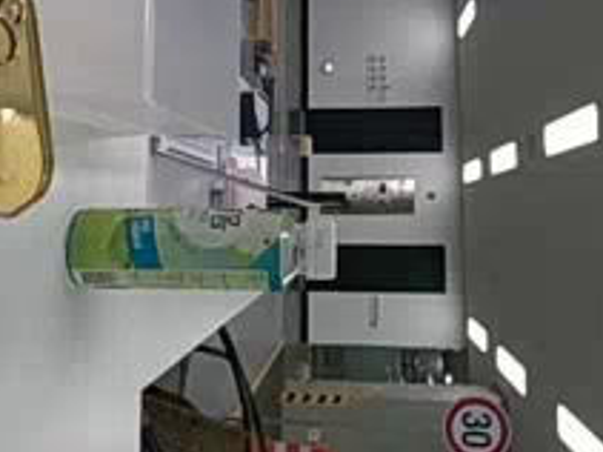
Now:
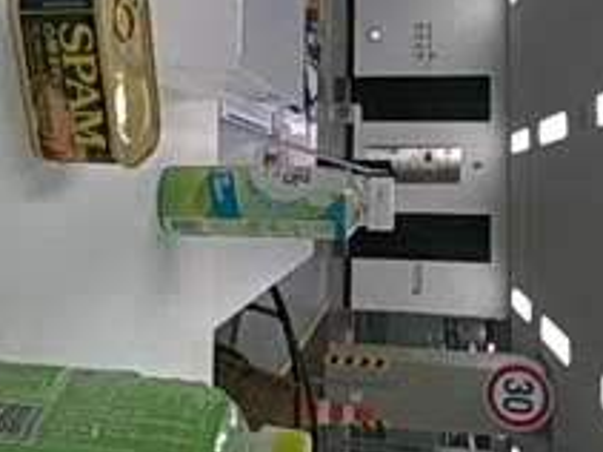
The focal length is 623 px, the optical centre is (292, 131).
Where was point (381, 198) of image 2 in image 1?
[320, 243]
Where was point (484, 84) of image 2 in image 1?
[436, 115]
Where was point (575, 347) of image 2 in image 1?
[531, 377]
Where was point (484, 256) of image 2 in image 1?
[439, 286]
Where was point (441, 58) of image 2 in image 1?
[394, 90]
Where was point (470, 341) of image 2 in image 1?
[427, 373]
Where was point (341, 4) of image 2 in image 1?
[294, 36]
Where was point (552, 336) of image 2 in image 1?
[508, 366]
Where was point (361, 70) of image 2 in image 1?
[315, 101]
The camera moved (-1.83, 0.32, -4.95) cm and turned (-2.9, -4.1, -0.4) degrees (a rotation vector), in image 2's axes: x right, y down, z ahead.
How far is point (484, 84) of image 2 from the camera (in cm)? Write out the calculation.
In image 1: (436, 115)
Lens distortion: small
Corrected for the turn = (436, 115) rotated by (2.9, 4.1, 0.4) degrees = (485, 84)
Parallax in x = 485 − 484 = 1 px, too small to triangulate
Estimated depth ≈ 787.0 cm
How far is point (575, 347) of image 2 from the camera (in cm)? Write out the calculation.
In image 1: (531, 377)
Lens distortion: small
Corrected for the turn = (531, 377) rotated by (2.9, 4.1, 0.4) degrees = (577, 350)
Parallax in y = 350 − 347 = 3 px, too small to triangulate
Estimated depth ≈ 567.2 cm
